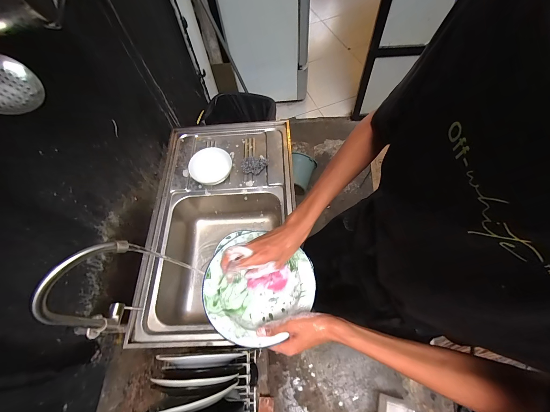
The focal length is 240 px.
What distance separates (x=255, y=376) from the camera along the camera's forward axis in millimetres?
815

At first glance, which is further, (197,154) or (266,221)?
(266,221)

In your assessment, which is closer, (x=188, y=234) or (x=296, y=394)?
(x=188, y=234)

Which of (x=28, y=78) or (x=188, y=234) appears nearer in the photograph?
(x=28, y=78)

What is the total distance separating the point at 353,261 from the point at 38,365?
660 mm

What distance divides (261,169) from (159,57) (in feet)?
2.278

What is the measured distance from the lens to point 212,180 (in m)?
0.823

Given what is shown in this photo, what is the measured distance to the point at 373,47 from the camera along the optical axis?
1.387 metres

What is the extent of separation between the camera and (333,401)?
1118 mm

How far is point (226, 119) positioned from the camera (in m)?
1.320

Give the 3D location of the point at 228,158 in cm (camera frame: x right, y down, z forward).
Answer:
(-16.3, -16.7, 85.9)

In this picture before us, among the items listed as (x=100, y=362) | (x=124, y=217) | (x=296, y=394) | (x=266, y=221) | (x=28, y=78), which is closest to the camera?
(x=28, y=78)

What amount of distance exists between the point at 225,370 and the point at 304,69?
1.796m

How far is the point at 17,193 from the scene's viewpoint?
44.8 centimetres

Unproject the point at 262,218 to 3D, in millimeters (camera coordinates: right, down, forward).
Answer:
(-50, 50, 954)

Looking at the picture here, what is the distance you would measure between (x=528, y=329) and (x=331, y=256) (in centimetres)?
44.3

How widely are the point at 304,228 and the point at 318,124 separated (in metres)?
1.557

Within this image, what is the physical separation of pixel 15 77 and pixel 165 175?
0.484m

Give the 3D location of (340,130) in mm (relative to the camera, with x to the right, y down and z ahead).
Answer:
(480, -555, 1791)

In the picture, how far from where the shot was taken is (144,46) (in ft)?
3.137

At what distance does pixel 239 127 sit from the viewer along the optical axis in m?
0.950

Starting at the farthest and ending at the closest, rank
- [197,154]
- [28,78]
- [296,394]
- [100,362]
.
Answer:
[296,394], [197,154], [100,362], [28,78]

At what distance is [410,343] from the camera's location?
369 mm
